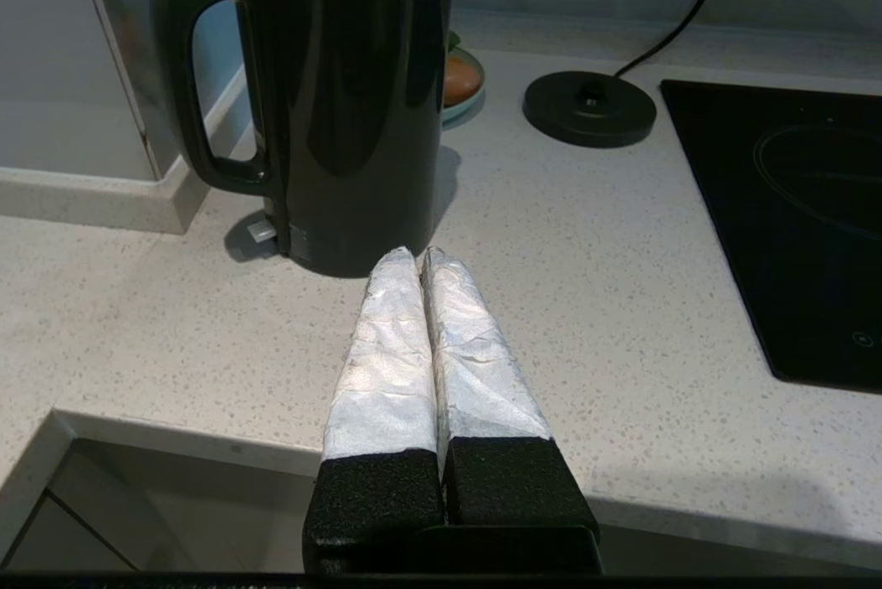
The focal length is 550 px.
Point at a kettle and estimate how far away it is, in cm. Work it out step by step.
Position in the image: (345, 121)
Edge pixels: (177, 131), (439, 131)
Size in pixels = 439 - 177 = 262 px
Physical size ~ 17.4 cm
Distance from the camera = focal length * physical size / size in pixels = 550 * 17.4 / 262 = 36.5 cm
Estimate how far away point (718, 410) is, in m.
0.360
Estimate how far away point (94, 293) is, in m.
0.432
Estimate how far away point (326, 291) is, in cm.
43.1
